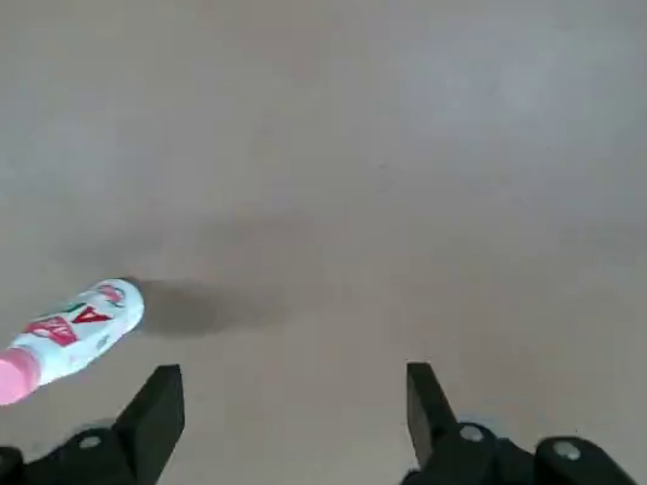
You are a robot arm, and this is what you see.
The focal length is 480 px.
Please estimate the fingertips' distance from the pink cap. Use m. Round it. 0.33 metres
